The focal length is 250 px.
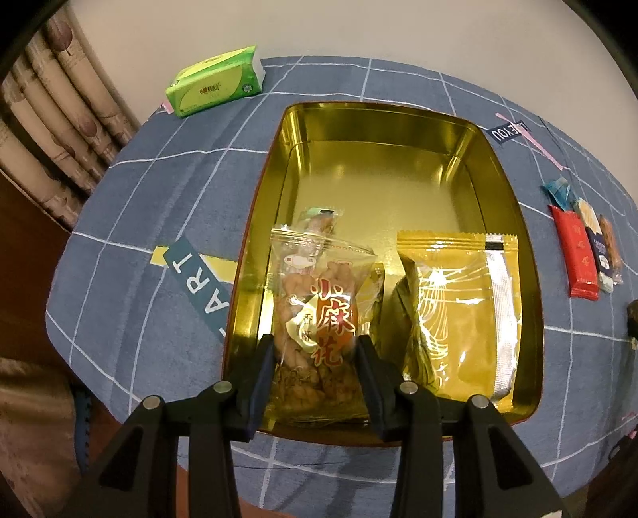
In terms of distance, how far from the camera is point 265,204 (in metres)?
0.15

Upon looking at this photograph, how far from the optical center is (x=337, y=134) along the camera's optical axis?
0.666 ft

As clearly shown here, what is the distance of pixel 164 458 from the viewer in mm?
47

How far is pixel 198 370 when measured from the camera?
151 mm

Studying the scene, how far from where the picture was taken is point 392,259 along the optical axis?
168 millimetres

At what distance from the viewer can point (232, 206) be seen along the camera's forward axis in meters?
0.20

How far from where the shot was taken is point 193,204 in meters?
0.20

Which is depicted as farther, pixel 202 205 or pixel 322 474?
pixel 202 205

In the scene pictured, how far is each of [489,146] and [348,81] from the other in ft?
0.75

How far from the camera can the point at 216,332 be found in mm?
160

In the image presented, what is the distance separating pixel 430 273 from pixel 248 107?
300mm

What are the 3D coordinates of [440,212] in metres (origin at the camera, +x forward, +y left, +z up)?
(0.179, -0.104, 0.051)

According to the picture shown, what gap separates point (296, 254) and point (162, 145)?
0.29 meters

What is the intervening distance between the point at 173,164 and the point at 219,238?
5.61 inches

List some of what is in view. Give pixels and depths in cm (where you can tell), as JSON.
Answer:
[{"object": "curtain", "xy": [52, 120]}, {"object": "gold foil packet", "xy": [459, 315], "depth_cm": 9.7}, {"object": "green tissue pack", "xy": [215, 82], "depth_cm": 23.6}, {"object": "gold tin", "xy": [399, 132], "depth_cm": 18.9}]

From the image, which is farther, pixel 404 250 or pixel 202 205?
pixel 202 205

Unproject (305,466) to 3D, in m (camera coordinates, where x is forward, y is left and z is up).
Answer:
(0.123, 0.006, -0.124)

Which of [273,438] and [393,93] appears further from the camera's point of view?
[393,93]
